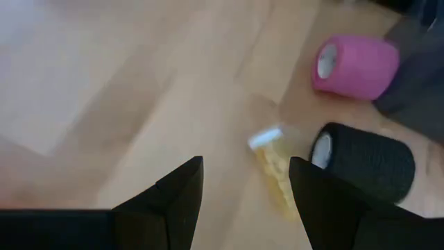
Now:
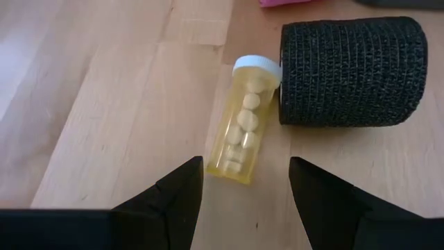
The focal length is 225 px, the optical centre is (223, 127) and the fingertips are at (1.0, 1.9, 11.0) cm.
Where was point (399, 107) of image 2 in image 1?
[395, 190]
